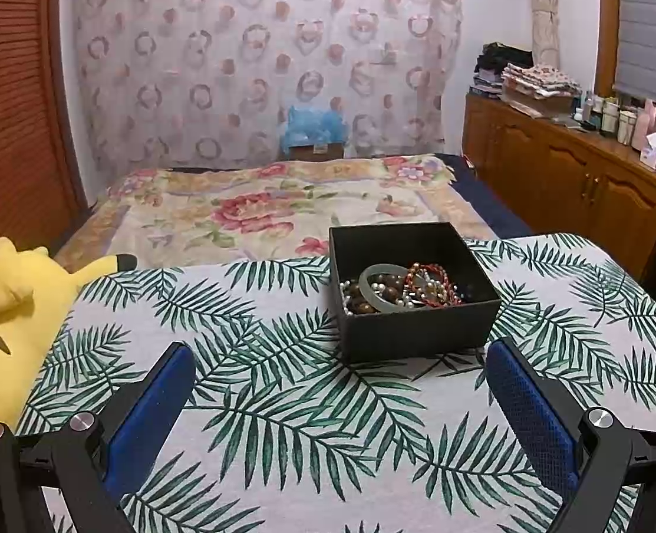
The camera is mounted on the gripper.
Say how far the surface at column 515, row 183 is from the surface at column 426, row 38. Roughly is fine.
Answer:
Best guess: 0.99 meters.
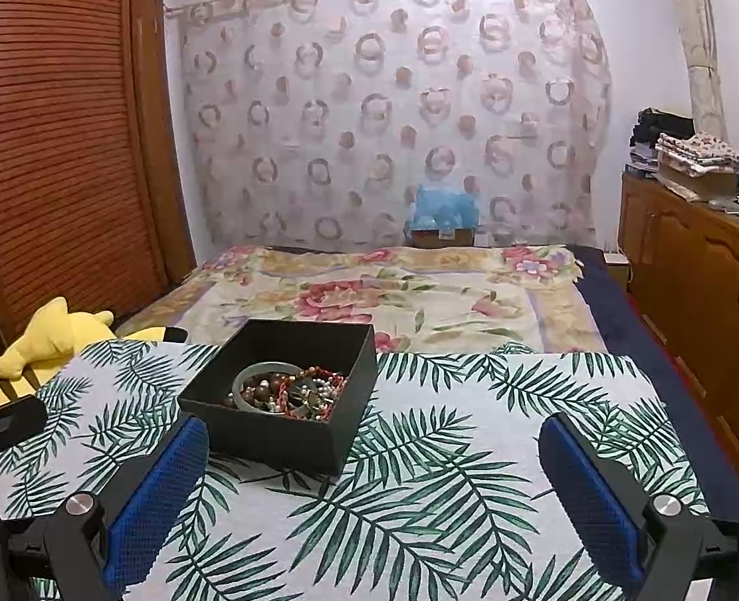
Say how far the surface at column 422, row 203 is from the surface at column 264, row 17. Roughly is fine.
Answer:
Best guess: 1.35 meters.
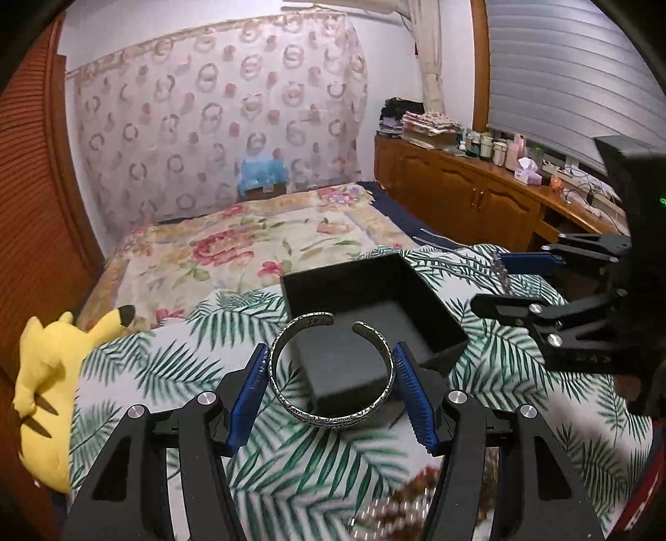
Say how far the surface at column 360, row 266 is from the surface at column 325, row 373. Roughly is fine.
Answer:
Best guess: 0.11 meters.
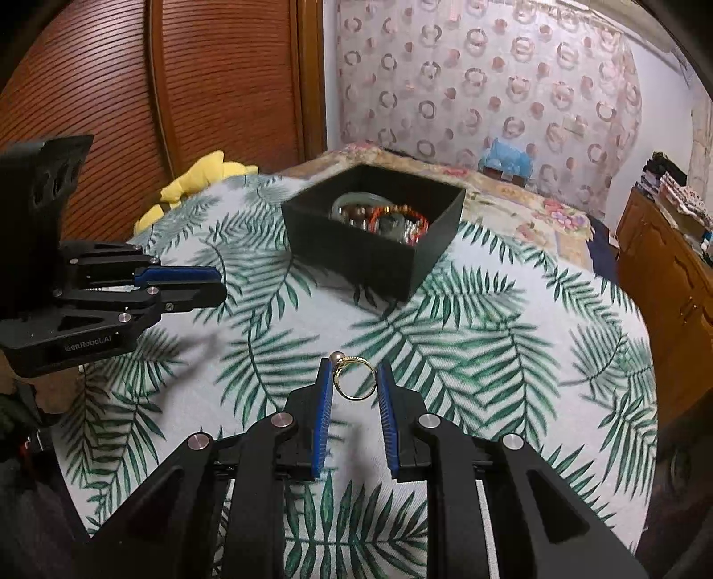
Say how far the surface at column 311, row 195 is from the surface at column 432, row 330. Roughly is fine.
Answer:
Best guess: 0.17 meters.
